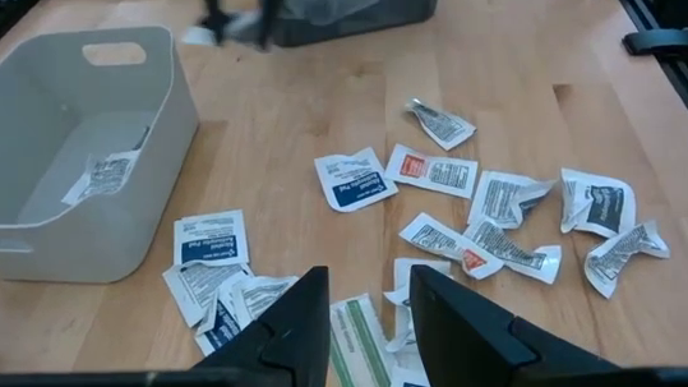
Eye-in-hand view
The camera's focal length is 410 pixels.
Input: Next, the distance between the spot at pixel x=614, y=26 and the spot at pixel x=303, y=14. (in inches) Round it. Answer in JSON.
Output: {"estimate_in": 12}
Input: Judging by depth only, is the spot at pixel x=356, y=24 nearer to the viewer than the spot at pixel x=107, y=189? Answer in JSON.
Output: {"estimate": false}
Input: Estimate how far the spot at pixel x=174, y=67 lies from the spot at pixel x=526, y=299 in the physical scene. (in inches) Round it. Answer in JSON.
Output: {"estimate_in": 12}
Input: From the camera's point of view, is the spot at pixel x=407, y=236 more than 7 inches away? Answer in JSON.
Output: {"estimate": true}
Input: How far off is the spot at pixel x=526, y=299 from whoever took this picture, in inches? Round it. Answer in JSON.
Output: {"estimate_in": 10}
Input: Please compute the straight-line distance between the spot at pixel x=107, y=189 and the spot at pixel x=407, y=236. (in inches) Round it. Answer in JSON.
Output: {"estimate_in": 9}
Input: depth of the spot at pixel x=614, y=26
(in inches) Round it. Answer in JSON.
Output: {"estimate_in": 16}
Input: Let me know the depth of the spot at pixel x=174, y=67. (in inches) Round it. Answer in JSON.
Output: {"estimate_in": 12}
